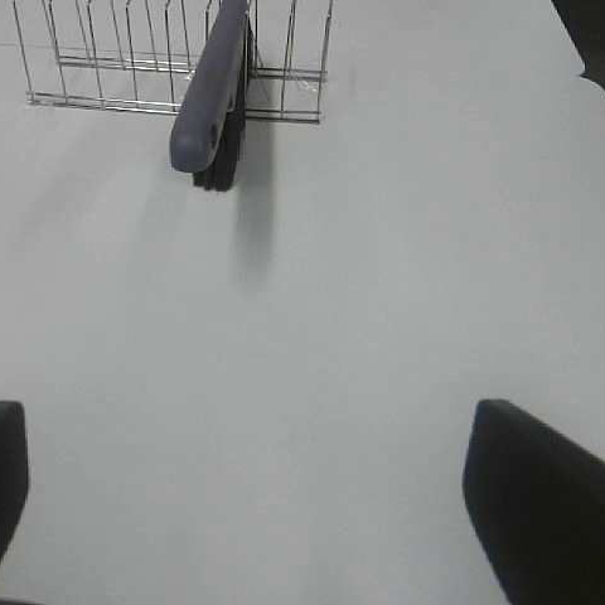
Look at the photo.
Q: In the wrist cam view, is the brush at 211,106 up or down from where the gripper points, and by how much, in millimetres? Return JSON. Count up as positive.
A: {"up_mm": 31}
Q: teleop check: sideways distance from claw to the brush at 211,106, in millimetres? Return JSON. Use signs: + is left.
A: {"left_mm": 17}
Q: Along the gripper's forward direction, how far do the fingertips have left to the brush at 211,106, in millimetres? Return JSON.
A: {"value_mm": 335}
